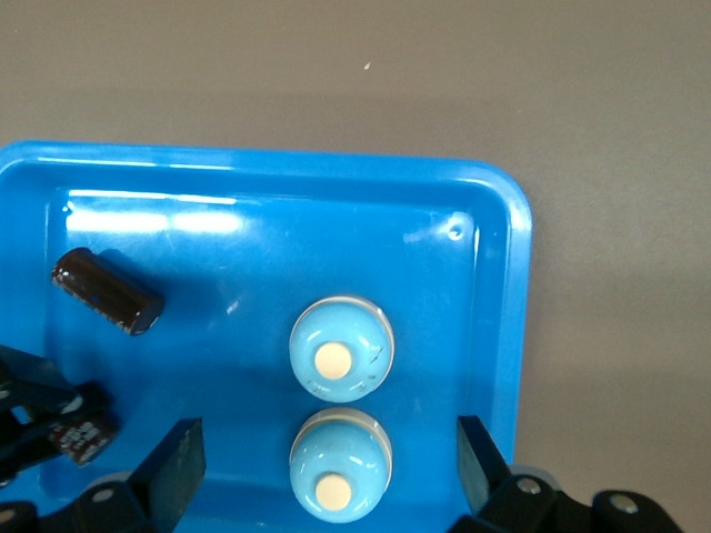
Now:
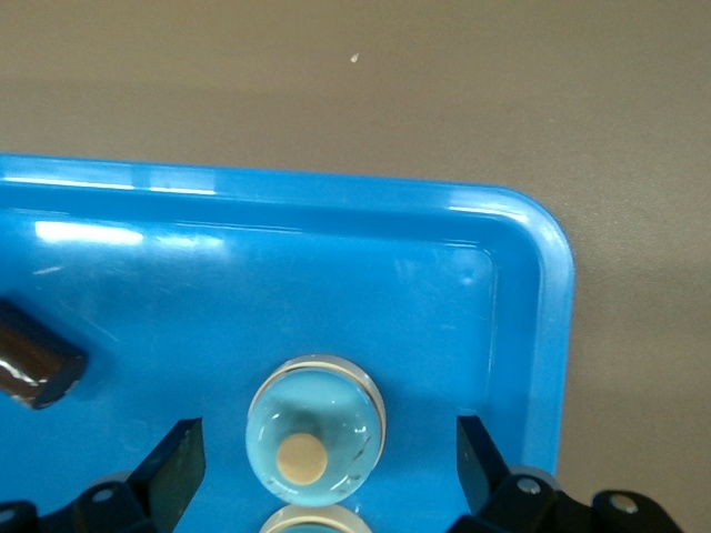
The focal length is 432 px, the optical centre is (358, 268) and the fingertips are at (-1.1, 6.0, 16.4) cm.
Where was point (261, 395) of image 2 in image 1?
[301, 320]
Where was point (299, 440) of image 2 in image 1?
[331, 348]
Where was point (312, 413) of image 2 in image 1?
[340, 330]
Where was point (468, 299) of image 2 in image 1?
[456, 249]
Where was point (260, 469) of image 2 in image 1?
[301, 372]
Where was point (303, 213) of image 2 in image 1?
[326, 184]
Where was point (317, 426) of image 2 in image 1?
[344, 339]
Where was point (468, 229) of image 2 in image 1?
[455, 195]
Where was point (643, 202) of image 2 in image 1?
[591, 173]
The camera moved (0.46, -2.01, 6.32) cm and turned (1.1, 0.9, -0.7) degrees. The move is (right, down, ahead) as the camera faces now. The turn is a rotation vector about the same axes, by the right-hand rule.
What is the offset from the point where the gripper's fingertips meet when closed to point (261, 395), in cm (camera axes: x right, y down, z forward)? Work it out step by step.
In image 1: (301, 320)
Lens distortion: small
Without the rotation = (301, 320) rotated by (-1.1, -0.9, 0.7) degrees = (293, 328)
Parallax in y = 328 - 395 = -67 px
Pixels from centre = 328 - 268 = 60 px
Depth = (focal length · move down - pixels from centre · move ahead) / parallax = (432 · (-2.01) - 60 · 6.32) / (-67) = (-868.32 - 379.2) / (-67) = -1247.52 / (-67) = 18.6 cm
Right of the camera = (x - centre x) · depth / focal length = (261 - 358) · 18.6 / 432 = -4.2 cm
Down from the camera = (y - centre y) · depth / focal length = (395 - 268) · 18.6 / 432 = 5.5 cm
Offset = (right, down, depth) - fingertips = (-4.2, 5.5, 18.6) - (-1.1, 6.0, 16.4) = (-3.1, -0.5, 2.2) cm
Is that point where the fingertips would close? no
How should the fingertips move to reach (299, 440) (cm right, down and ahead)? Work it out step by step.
In image 1: (331, 348)
Lens distortion: small
Without the rotation = (331, 348) rotated by (-1.1, -0.9, 0.7) degrees = (323, 356)
Parallax in y = 356 - 440 = -84 px
Pixels from centre = 356 - 268 = 88 px
Depth = (focal length · move down - pixels from centre · move ahead) / parallax = (432 · (-2.01) - 88 · 6.32) / (-84) = (-868.32 - 556.16) / (-84) = -1424.48 / (-84) = 17.0 cm
Right of the camera = (x - centre x) · depth / focal length = (299 - 358) · 17.0 / 432 = -2.3 cm
Down from the camera = (y - centre y) · depth / focal length = (440 - 268) · 17.0 / 432 = 6.8 cm
Offset = (right, down, depth) - fingertips = (-2.3, 6.8, 17.0) - (-1.1, 6.0, 16.4) = (-1.2, 0.8, 0.6) cm
Is that point where the fingertips would close? yes
